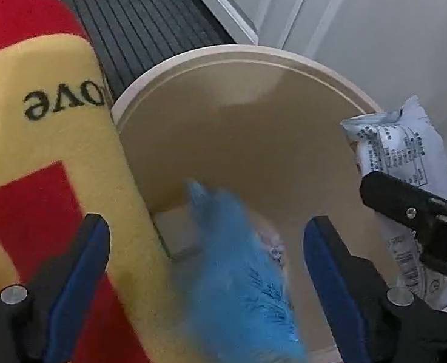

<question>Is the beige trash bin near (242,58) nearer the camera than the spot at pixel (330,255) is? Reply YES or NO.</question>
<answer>NO</answer>
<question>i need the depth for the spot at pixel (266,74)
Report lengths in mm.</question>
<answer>330 millimetres</answer>
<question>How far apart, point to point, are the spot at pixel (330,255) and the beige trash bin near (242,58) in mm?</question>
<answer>251 millimetres</answer>
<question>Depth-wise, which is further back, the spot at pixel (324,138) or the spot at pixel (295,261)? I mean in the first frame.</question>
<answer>The spot at pixel (295,261)</answer>
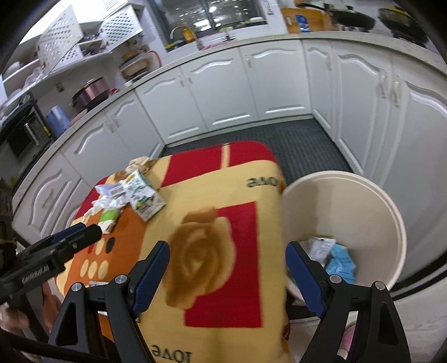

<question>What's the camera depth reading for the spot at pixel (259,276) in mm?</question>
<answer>168 millimetres</answer>
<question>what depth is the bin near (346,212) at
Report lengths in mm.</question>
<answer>329 millimetres</answer>
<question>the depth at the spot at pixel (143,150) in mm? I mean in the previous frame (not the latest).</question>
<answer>321 millimetres</answer>
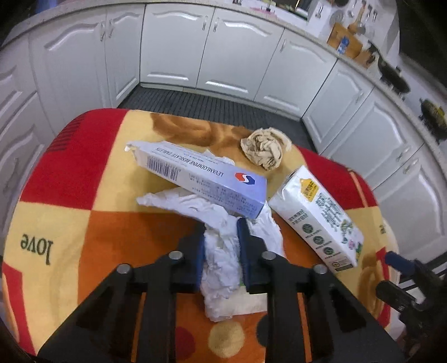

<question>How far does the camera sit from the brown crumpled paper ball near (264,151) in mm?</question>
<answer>170 millimetres</answer>
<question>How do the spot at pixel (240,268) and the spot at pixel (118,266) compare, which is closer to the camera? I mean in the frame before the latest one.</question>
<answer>The spot at pixel (240,268)</answer>
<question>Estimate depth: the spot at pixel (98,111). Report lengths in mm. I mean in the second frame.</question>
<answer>758 millimetres</answer>
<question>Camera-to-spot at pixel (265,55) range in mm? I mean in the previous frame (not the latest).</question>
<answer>883 millimetres</answer>
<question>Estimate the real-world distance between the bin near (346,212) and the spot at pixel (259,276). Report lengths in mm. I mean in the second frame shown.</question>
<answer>299 millimetres</answer>
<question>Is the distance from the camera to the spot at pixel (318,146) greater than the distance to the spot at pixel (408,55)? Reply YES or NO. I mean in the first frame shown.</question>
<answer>NO</answer>
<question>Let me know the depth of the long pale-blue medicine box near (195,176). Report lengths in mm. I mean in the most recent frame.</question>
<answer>121 millimetres</answer>
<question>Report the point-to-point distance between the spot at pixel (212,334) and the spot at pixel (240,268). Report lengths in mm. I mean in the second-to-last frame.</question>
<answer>82 millimetres</answer>
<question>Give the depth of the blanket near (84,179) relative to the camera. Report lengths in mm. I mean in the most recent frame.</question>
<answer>138 millimetres</answer>
